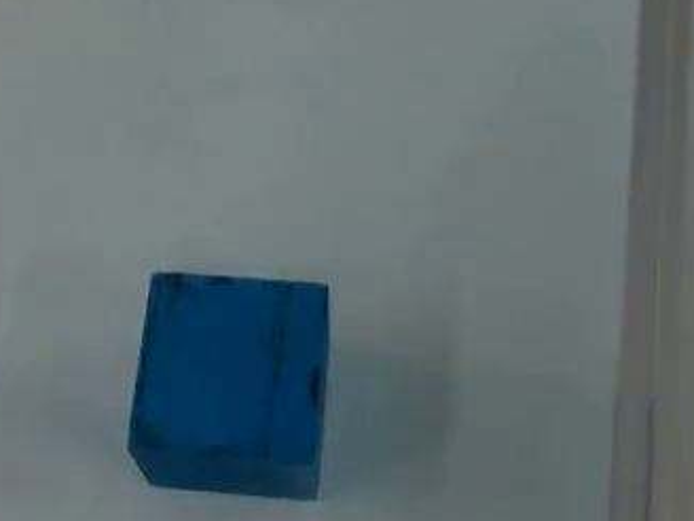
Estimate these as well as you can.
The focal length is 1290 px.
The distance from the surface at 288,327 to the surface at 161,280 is 0.04 metres.
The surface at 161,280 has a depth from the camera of 0.35 metres.
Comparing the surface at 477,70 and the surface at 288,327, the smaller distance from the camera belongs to the surface at 288,327.
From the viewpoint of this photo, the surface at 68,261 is 0.40 metres away.
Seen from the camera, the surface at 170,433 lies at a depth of 0.33 metres.
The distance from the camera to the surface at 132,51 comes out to 0.44 metres.
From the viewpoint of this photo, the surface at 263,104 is 0.43 metres away.
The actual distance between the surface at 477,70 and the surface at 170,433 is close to 0.18 metres.
